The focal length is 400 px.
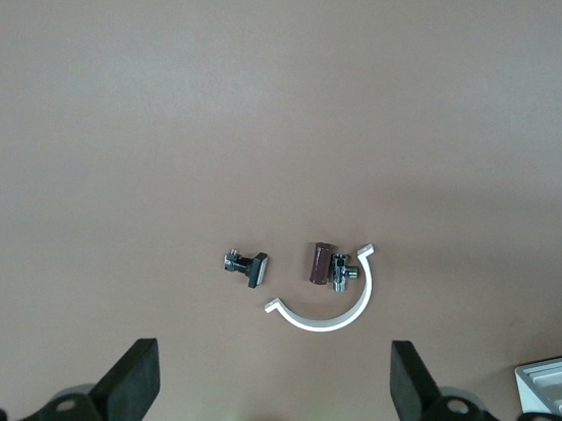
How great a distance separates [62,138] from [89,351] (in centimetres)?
36.4

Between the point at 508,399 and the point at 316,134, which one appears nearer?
the point at 316,134

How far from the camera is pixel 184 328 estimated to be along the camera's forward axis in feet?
2.206

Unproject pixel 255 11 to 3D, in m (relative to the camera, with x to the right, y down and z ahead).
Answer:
(-0.036, -0.282, 0.561)

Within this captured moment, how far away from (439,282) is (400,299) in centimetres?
6.7

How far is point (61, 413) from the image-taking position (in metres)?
0.103

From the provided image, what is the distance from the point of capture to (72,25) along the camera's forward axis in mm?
588

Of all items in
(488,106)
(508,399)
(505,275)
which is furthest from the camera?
(508,399)

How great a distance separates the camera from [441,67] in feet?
1.817

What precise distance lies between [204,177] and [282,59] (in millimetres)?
211

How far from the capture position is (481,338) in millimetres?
631

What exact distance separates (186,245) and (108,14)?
0.359m

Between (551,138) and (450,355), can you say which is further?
(450,355)

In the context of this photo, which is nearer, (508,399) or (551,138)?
(551,138)

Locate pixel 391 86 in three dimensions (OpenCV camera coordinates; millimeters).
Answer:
(160, -179, 565)

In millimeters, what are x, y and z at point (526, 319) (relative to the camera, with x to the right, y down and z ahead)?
(401, 178, 618)

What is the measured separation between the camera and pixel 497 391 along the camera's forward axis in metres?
0.647

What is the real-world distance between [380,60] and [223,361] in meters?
0.546

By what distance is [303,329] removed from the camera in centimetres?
65.6

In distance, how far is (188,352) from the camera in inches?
26.81

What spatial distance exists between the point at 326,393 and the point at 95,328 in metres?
0.413

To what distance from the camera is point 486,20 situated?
536 mm

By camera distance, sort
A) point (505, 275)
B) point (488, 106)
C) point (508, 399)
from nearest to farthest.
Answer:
point (488, 106) < point (505, 275) < point (508, 399)
